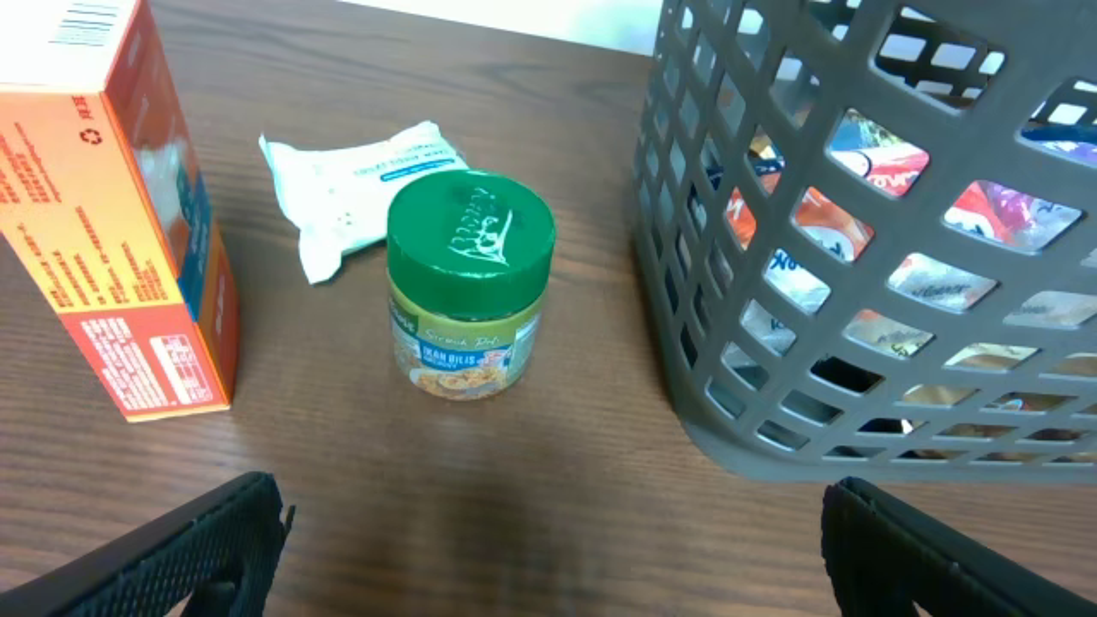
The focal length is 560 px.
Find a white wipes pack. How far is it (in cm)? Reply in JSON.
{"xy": [362, 179], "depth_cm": 29.4}
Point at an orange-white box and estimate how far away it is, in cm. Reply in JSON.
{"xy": [120, 242], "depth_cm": 16.5}
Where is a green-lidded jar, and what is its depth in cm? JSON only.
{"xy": [467, 283], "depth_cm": 19.8}
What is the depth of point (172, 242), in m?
0.18
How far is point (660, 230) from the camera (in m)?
0.29
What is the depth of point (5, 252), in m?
0.27
